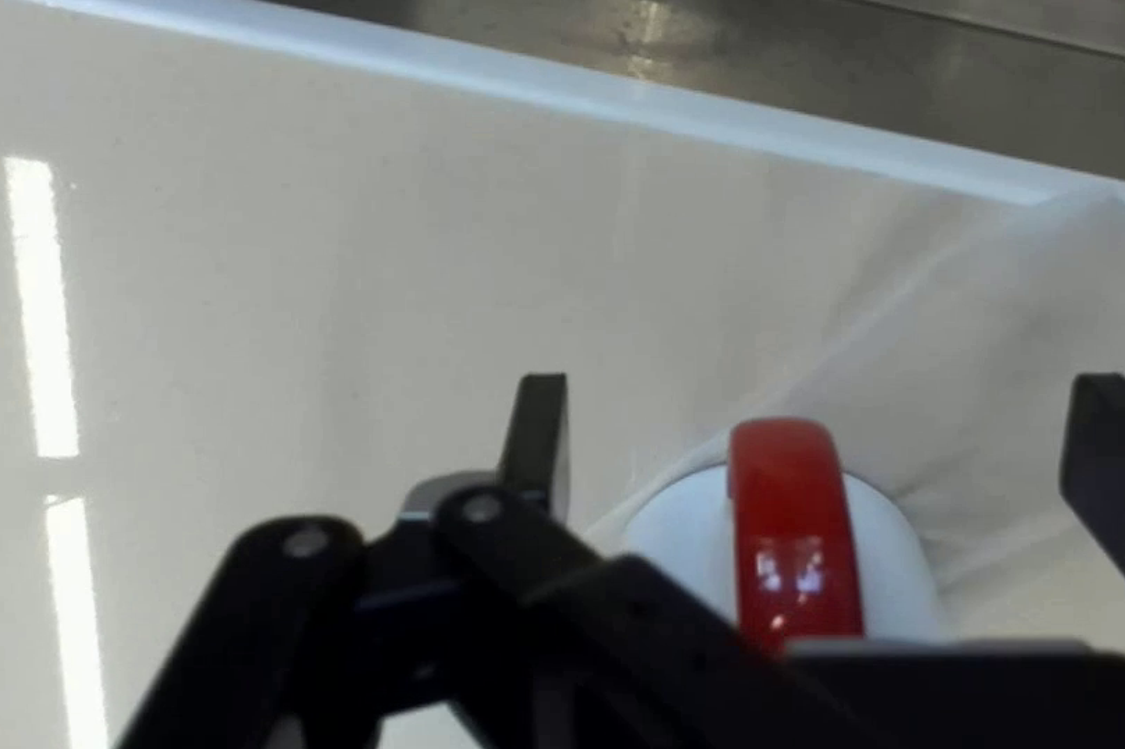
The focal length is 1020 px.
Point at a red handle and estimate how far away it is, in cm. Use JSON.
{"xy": [785, 482], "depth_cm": 15.4}
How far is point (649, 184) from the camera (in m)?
0.193
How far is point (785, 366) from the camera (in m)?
0.211
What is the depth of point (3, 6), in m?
0.181
